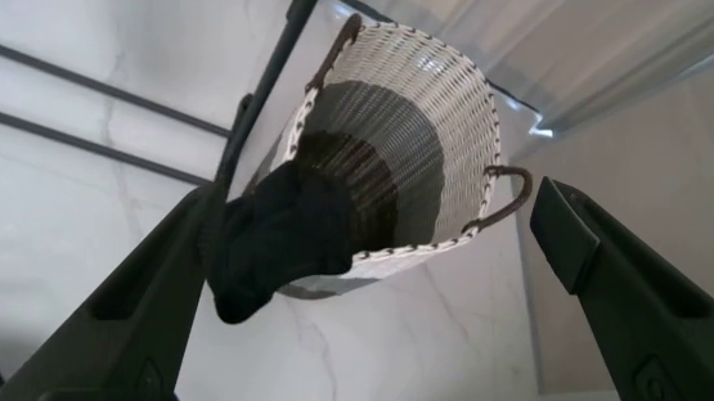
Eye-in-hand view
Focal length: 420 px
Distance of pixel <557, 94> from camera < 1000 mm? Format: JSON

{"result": false}

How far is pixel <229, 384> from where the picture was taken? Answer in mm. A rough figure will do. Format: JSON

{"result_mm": 760}

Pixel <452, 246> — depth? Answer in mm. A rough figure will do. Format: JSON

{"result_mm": 558}

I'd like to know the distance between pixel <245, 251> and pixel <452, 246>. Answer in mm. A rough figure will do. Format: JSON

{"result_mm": 270}

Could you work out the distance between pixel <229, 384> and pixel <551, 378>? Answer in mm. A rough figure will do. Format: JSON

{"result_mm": 822}

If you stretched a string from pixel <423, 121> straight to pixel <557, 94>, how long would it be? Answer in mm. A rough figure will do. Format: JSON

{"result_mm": 987}

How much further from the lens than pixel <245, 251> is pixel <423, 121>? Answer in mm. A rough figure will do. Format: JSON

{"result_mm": 417}

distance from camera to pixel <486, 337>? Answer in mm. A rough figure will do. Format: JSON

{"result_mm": 1089}

